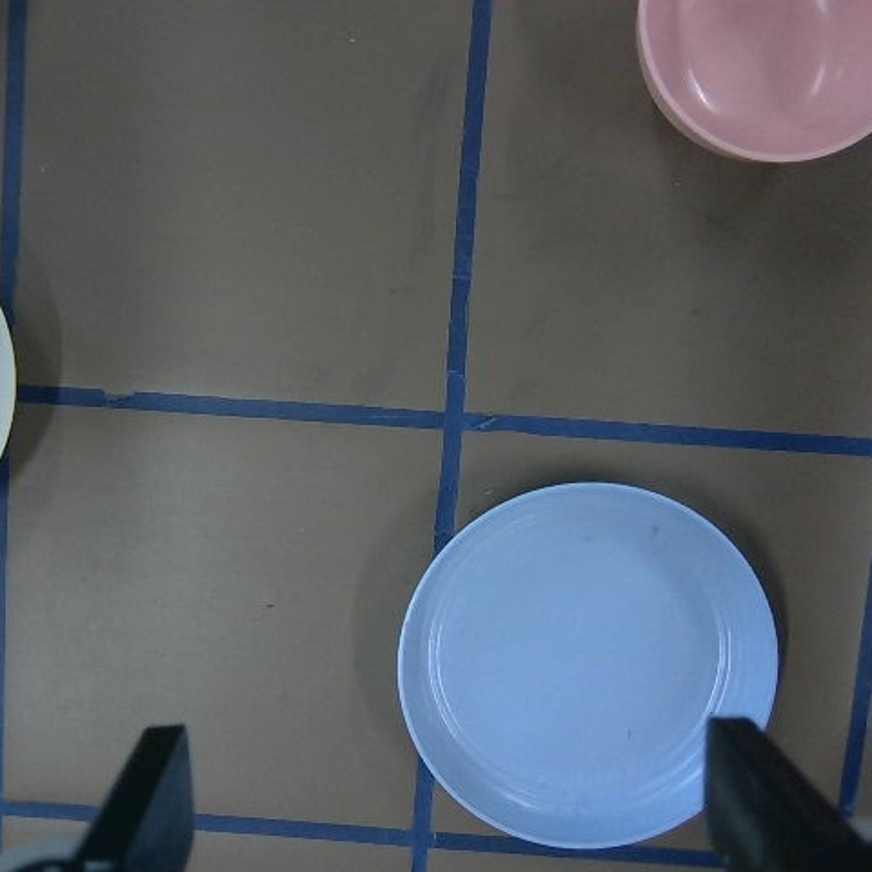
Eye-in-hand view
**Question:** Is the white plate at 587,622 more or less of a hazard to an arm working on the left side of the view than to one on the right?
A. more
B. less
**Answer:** B

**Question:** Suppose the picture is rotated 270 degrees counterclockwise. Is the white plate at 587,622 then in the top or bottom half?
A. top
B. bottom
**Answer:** B

